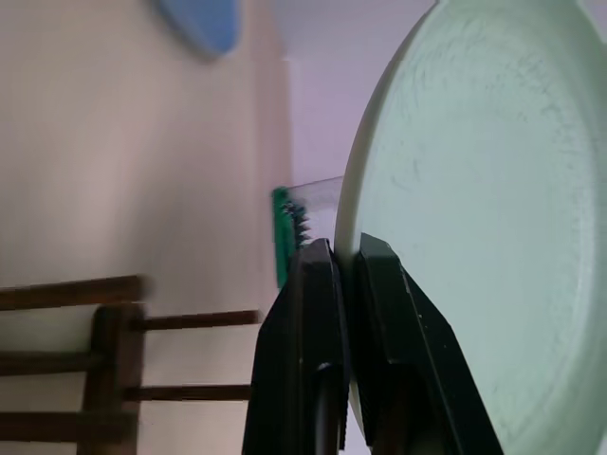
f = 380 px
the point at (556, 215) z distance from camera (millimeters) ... 182
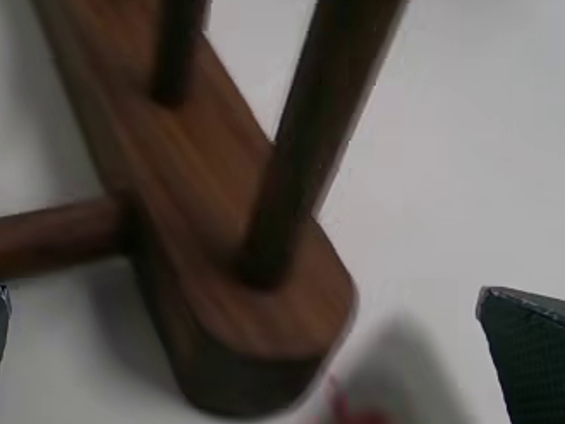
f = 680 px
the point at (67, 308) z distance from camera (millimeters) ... 106
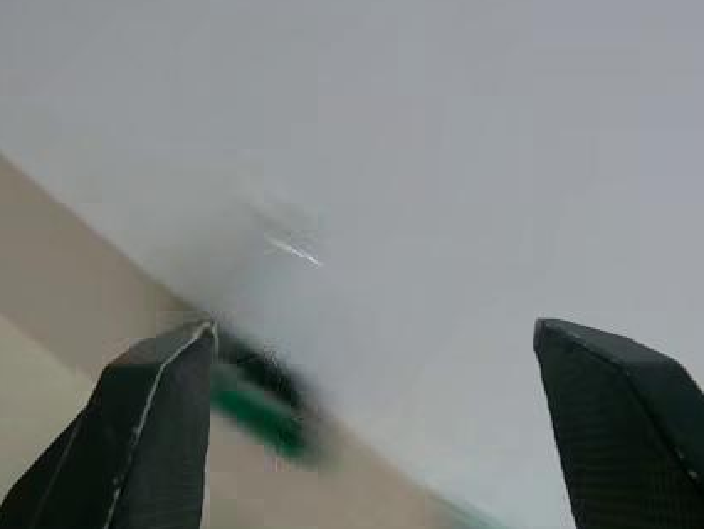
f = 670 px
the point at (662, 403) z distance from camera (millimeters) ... 71
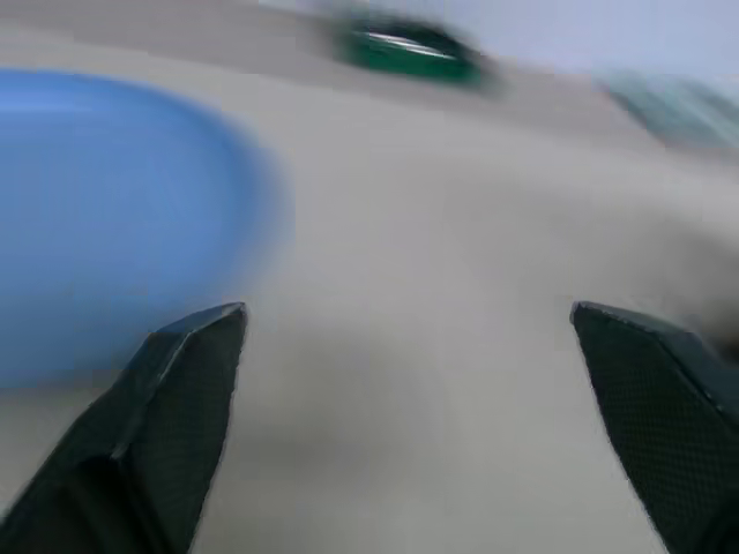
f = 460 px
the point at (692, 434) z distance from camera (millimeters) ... 64
